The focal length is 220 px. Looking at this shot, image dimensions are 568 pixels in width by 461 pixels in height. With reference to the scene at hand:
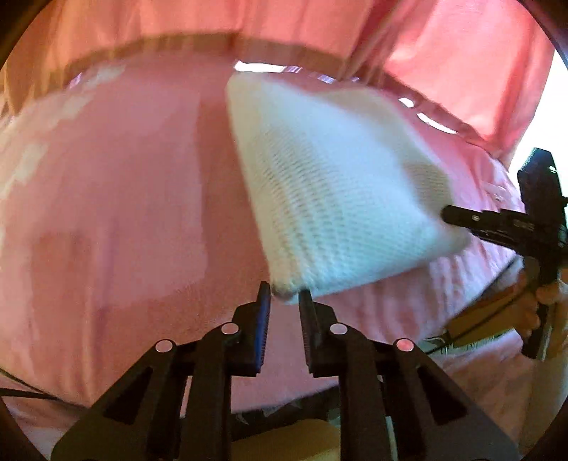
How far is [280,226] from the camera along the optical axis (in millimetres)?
120

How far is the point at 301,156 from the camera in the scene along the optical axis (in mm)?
135

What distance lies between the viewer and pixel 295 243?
0.113 metres

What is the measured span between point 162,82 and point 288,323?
16.14 inches

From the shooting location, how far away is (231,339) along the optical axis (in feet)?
0.228

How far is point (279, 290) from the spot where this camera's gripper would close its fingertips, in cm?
1.8

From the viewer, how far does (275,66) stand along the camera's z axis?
1.326ft

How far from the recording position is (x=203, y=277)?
150 mm

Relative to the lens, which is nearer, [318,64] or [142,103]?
[142,103]

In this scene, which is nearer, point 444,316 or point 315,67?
point 444,316

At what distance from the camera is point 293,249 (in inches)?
4.42

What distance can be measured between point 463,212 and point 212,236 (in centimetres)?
21.9

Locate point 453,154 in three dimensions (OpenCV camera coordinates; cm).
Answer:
(53.9, -24.2, 49.9)

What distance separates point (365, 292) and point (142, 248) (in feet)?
0.619

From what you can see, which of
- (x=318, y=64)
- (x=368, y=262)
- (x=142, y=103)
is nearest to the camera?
(x=368, y=262)

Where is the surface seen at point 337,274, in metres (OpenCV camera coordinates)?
(0.029, 0.023, 0.113)

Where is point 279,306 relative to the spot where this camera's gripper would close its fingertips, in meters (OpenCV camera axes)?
(-0.002, 0.021, 0.025)

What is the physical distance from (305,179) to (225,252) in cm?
8.3

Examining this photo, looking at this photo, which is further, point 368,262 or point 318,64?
point 318,64

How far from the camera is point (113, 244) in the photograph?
138 mm

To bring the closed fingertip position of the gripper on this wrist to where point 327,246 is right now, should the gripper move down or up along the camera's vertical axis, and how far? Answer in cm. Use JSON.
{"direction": "up", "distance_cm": 2.7}

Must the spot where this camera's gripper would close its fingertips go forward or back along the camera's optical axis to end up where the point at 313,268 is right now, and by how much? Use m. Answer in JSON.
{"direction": "back", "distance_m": 0.021}

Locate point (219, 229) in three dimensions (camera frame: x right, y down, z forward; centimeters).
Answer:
(-5.1, -0.2, 17.3)

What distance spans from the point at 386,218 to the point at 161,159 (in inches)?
8.22

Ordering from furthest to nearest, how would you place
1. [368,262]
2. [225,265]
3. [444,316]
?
[444,316] > [225,265] > [368,262]

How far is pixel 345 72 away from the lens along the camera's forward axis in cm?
44.5

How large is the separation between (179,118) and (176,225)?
15.8cm
